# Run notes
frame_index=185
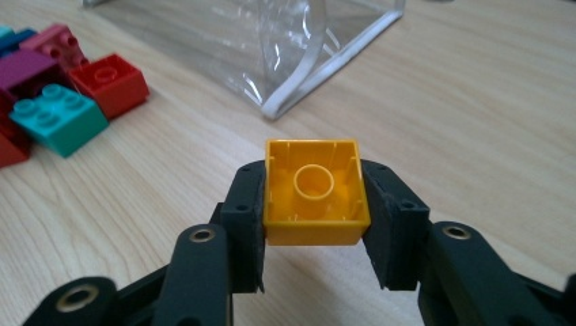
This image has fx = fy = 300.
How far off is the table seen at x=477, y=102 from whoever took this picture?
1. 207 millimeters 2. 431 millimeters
1. 207 millimeters

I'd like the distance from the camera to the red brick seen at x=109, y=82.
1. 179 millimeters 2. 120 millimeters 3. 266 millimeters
1. 179 millimeters

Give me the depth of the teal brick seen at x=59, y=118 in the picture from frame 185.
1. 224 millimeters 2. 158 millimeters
2. 158 millimeters

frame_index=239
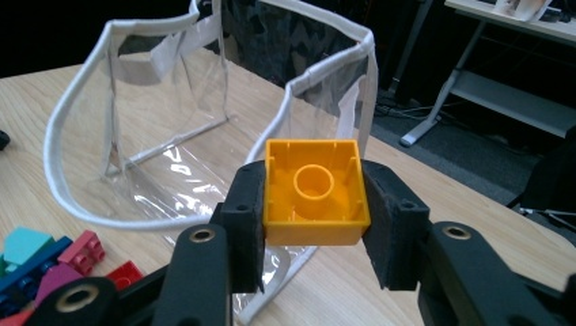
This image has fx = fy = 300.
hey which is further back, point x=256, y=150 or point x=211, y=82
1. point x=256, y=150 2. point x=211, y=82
2. point x=211, y=82

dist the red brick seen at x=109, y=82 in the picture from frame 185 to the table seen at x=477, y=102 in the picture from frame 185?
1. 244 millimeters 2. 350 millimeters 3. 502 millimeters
1. 244 millimeters

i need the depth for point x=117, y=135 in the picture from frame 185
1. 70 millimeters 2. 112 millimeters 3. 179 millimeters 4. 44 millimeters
3. 179 millimeters

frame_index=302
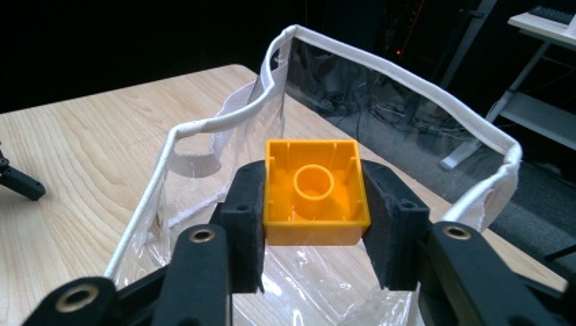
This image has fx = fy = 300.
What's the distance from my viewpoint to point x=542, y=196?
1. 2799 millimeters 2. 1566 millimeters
2. 1566 millimeters

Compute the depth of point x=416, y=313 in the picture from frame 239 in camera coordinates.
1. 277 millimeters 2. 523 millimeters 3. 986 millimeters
1. 277 millimeters

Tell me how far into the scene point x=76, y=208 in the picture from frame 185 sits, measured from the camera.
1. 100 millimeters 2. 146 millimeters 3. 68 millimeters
2. 146 millimeters

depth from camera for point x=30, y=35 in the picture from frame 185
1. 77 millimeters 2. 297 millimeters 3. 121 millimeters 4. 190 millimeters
4. 190 millimeters

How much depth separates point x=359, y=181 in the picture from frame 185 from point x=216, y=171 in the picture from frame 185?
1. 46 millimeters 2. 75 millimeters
2. 75 millimeters

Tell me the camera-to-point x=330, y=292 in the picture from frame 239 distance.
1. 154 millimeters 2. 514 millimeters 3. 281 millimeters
3. 281 millimeters

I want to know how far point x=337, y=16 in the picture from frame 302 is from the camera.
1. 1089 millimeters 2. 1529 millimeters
2. 1529 millimeters

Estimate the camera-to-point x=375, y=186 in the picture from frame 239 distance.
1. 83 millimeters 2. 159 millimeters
1. 83 millimeters

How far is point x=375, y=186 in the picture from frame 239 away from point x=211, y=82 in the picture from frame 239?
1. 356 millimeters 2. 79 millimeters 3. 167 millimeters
1. 356 millimeters

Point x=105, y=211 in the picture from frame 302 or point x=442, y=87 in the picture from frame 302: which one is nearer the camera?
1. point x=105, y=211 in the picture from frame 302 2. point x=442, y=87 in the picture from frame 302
1. point x=105, y=211 in the picture from frame 302

